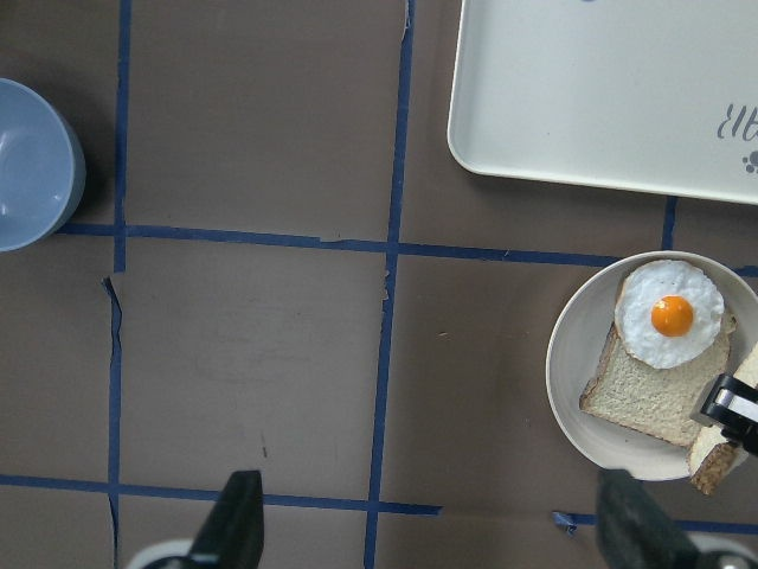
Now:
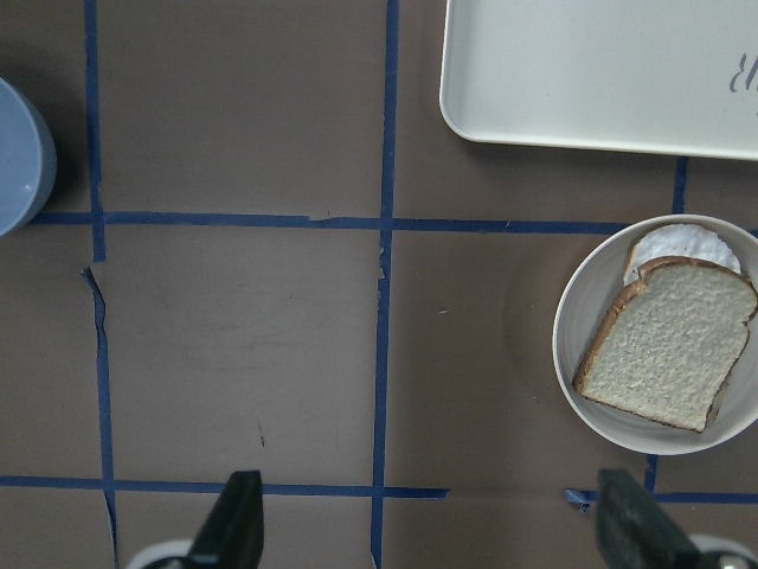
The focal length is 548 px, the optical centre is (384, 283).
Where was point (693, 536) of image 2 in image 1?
on the gripper
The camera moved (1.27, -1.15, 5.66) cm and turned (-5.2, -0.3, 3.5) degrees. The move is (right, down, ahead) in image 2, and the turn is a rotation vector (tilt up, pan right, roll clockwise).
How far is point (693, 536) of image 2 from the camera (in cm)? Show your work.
Same point in image 1: it moves with the camera, so can't triangulate
Depth by eye: about 47.2 cm
